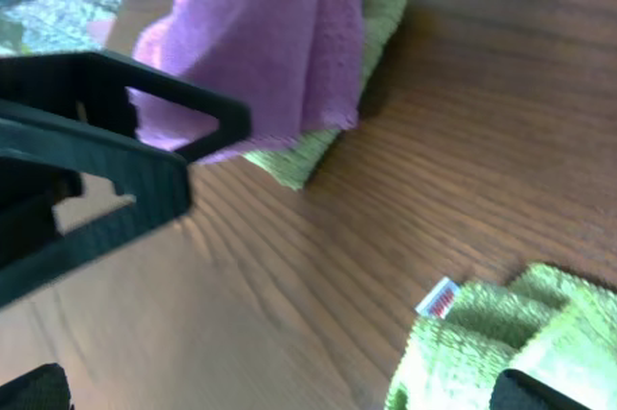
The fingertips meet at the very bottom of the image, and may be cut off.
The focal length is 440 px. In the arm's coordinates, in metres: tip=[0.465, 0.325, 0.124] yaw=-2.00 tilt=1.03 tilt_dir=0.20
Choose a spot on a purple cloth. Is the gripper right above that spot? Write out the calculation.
Purple cloth: pixel (270, 51)
Where the gripper would land: (445, 400)
Offset right in the image ≈ -0.063 m
Offset up in the image ≈ 0.174 m
Image right, in the arm's axes = (cos(yaw), sin(yaw)) = (cos(-2.00), sin(-2.00)) = (-0.416, -0.909)
Image up, in the arm's axes = (-sin(yaw), cos(yaw)) = (0.909, -0.416)
Move = offset right × image right + offset up × image up = -0.063 × (-0.416, -0.909) + 0.174 × (0.909, -0.416) = (0.184, -0.015) m
New position = tip + move = (0.465, 0.325) + (0.184, -0.015) = (0.649, 0.310) m
Distance to move = √(0.184² + (-0.015)²) = 0.185 m
Lined up (within 0.02 m)? 0.185 ≥ 0.02, so no
